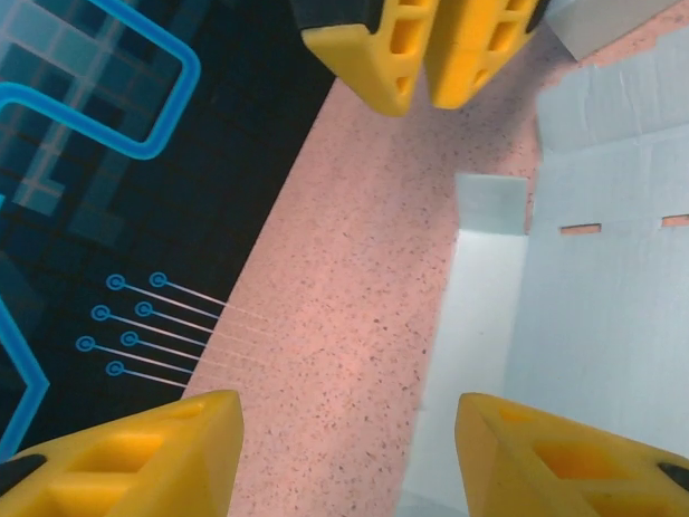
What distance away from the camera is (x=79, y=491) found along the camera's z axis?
0.06m

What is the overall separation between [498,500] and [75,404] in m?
0.53

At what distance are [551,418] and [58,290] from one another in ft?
1.62

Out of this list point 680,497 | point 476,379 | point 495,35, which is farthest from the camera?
point 476,379

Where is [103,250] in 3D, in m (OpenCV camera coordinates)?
(-0.255, -0.008, 0.455)

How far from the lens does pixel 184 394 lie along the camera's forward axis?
52.5 cm

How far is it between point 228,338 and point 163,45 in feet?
1.04

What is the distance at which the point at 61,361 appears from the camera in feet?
1.50

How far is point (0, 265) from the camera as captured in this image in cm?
41.4

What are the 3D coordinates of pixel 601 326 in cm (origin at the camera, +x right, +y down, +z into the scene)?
(11.5, 3.1, 19.4)

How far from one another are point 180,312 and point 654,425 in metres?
0.46

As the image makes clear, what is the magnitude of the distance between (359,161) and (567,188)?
0.721ft

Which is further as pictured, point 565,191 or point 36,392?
point 36,392

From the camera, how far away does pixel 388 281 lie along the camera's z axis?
0.32 m

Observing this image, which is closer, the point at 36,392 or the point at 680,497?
the point at 680,497

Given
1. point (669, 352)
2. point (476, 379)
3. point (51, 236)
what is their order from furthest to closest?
1. point (51, 236)
2. point (476, 379)
3. point (669, 352)

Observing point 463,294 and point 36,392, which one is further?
point 36,392

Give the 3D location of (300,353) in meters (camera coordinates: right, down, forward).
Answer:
(-0.037, 0.080, 0.367)

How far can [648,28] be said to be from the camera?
9.18 inches

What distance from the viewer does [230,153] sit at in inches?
19.63

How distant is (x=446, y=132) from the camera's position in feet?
1.09

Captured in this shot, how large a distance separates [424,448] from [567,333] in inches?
3.90

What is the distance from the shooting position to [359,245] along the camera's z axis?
0.36 m
